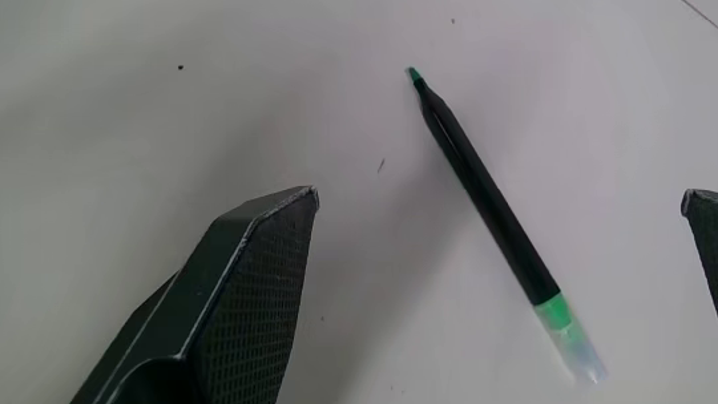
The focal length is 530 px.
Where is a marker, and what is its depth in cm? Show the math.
Pixel: (560, 323)
Edges: (411, 68), (596, 383)
Span in pixels = sqrt((596 - 411)^2 + (383 - 68)^2) = 365 px
True span: about 12.3 cm
Distance = focal length * true span / span in pixels = 530 * 12.3 / 365 = 17.9 cm
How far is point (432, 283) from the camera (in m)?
0.164
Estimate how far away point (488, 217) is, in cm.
17.8
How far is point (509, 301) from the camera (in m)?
0.172
